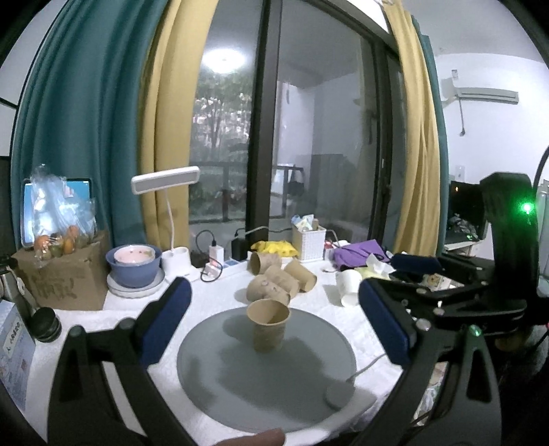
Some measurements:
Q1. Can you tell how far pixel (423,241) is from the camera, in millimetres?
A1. 1025 millimetres

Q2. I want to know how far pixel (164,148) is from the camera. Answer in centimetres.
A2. 47.3 centimetres

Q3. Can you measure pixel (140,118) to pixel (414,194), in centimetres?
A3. 133.5 centimetres

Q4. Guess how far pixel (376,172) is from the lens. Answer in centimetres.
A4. 119.7 centimetres

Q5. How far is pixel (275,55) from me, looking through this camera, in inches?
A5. 25.5 inches

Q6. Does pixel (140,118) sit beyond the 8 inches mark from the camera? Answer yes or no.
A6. yes

